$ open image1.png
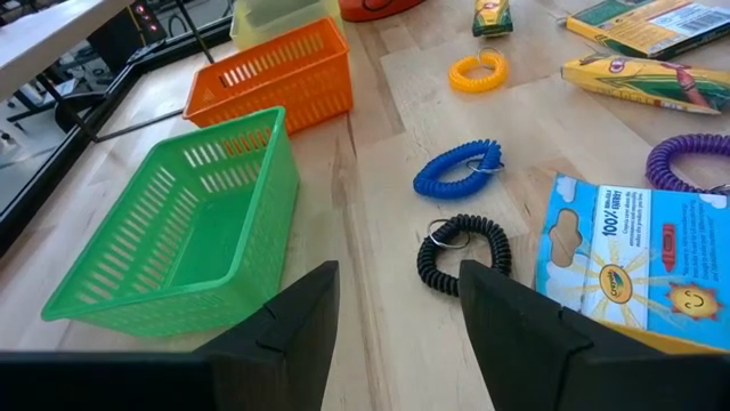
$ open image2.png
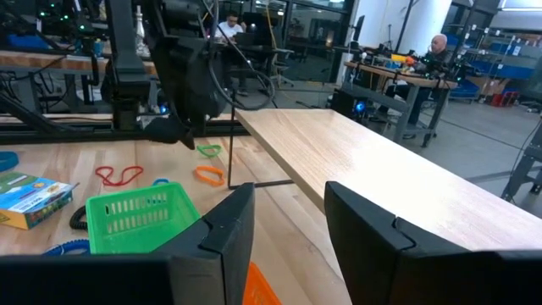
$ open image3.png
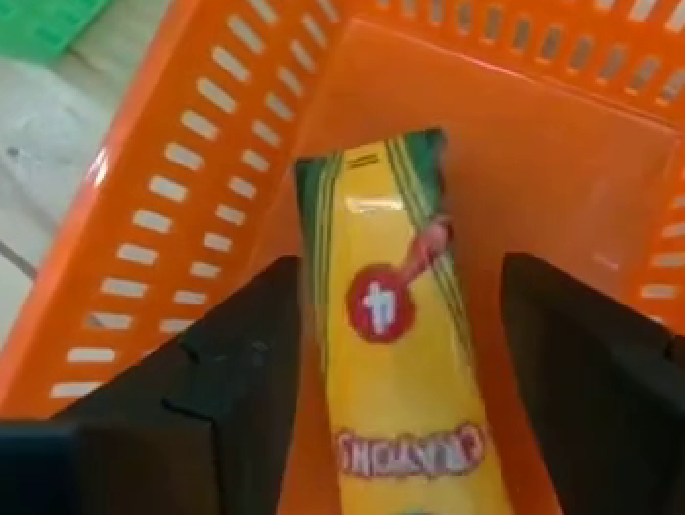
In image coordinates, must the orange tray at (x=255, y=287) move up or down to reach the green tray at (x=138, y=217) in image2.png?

up

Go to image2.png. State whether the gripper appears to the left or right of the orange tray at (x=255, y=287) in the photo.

right

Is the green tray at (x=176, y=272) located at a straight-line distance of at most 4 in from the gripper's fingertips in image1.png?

no

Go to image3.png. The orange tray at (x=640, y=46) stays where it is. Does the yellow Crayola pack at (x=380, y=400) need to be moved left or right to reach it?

right

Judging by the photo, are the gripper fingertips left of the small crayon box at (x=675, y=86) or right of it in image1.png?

left

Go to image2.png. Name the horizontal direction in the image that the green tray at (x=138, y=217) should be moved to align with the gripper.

right

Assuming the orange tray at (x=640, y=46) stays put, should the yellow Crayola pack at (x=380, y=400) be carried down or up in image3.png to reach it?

up

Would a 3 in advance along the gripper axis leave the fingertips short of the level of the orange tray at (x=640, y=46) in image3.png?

no

